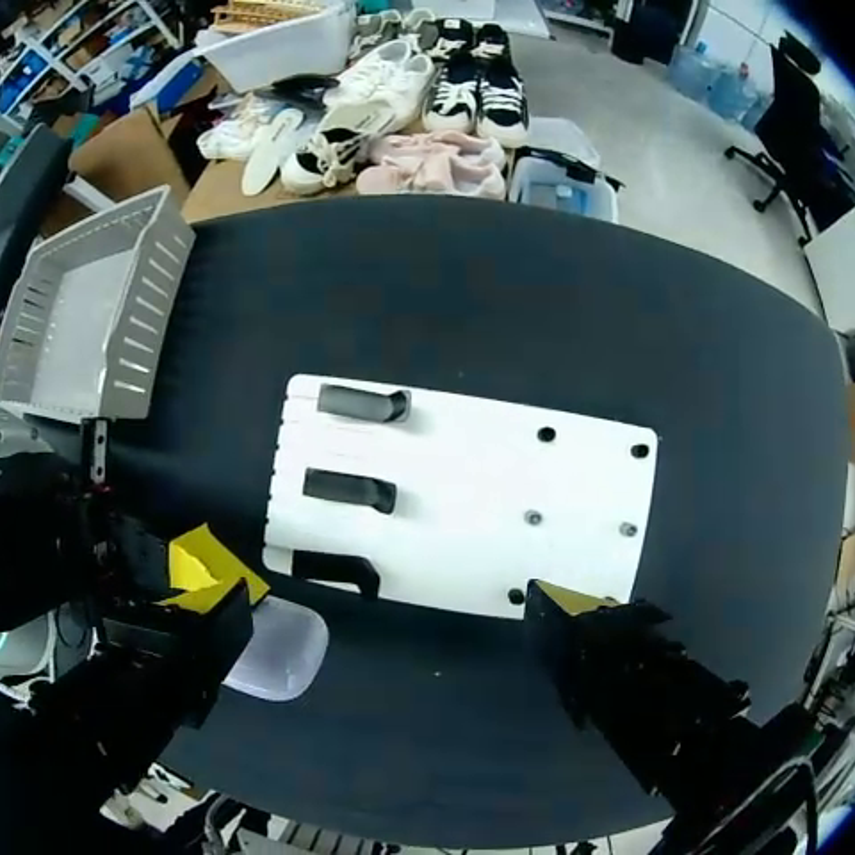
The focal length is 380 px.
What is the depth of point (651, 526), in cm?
24.6
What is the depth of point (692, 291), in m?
0.248
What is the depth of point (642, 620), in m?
0.067
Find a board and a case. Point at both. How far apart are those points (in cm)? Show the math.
Board: pixel (578, 483), depth ≈ 25.2 cm
Case: pixel (278, 651), depth ≈ 10.5 cm
Offset across the image ≈ 17.9 cm
Depth offset = 25.2 - 10.5 = 14.7 cm
Distance = sqrt(offset across the image^2 + depth offset^2) = sqrt(17.9^2 + 14.7^2) = 23.2 cm
